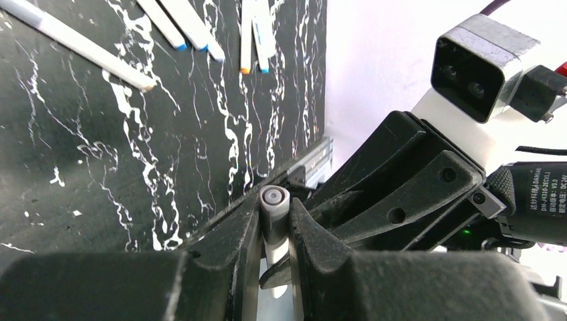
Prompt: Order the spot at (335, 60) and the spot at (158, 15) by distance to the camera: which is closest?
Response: spot at (158, 15)

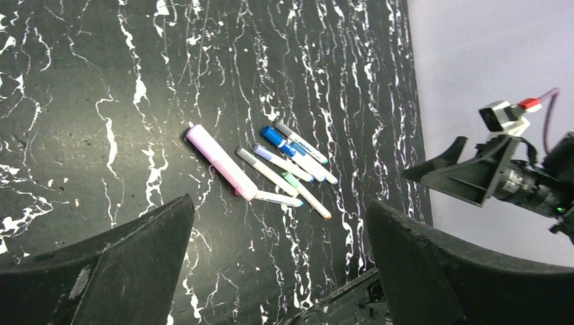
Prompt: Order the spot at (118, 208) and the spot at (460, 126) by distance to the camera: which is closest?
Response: spot at (118, 208)

